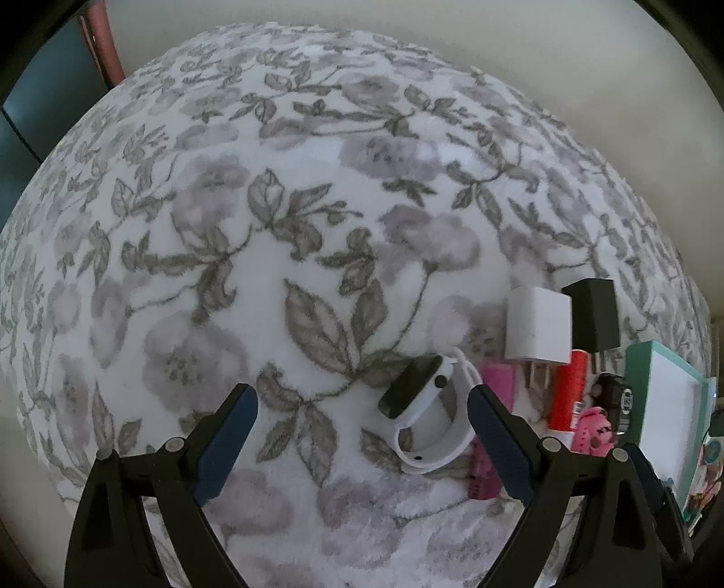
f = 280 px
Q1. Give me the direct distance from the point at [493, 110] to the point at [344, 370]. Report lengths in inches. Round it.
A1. around 12 in

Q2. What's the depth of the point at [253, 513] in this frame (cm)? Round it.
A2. around 11 cm

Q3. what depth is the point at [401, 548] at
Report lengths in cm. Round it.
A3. around 11 cm

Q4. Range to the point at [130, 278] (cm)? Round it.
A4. around 14 cm

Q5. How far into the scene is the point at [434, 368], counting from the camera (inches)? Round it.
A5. around 5 in

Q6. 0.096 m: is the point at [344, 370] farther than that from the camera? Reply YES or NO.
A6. YES

